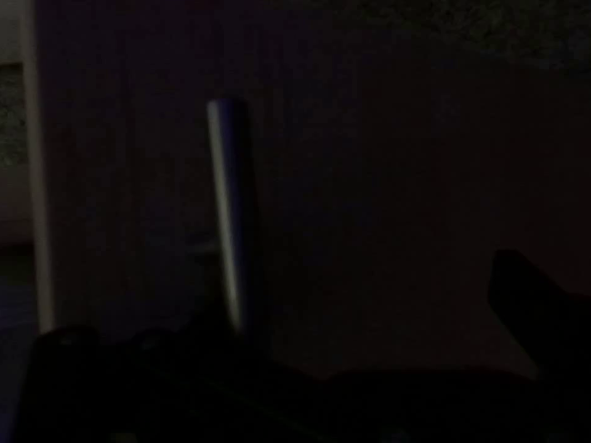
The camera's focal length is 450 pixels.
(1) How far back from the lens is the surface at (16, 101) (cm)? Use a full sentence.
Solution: Looking through the camera, the surface at (16, 101) is about 66 centimeters away.
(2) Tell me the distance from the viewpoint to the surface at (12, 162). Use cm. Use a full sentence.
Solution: The camera is separated from the surface at (12, 162) by 68 centimeters.
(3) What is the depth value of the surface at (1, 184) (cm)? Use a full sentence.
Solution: In this image, the depth of the surface at (1, 184) is roughly 38 centimeters.
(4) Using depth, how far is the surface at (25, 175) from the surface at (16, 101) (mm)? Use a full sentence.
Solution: The distance separating the surface at (25, 175) and the surface at (16, 101) is roughly 370 millimeters.
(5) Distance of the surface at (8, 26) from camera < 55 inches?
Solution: yep
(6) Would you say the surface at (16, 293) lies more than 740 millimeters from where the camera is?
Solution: nope
